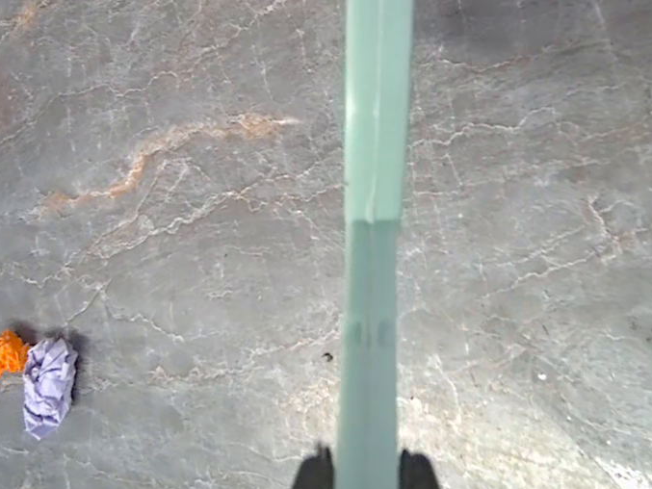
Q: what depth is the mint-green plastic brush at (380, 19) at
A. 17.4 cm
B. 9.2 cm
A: B. 9.2 cm
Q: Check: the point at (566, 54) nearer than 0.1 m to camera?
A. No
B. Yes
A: A. No
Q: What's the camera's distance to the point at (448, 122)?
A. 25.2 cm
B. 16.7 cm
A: A. 25.2 cm
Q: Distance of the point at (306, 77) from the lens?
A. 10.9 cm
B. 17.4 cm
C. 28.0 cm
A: C. 28.0 cm
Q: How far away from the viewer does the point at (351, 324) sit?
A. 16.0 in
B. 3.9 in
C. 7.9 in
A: B. 3.9 in
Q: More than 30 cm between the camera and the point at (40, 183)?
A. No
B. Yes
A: B. Yes
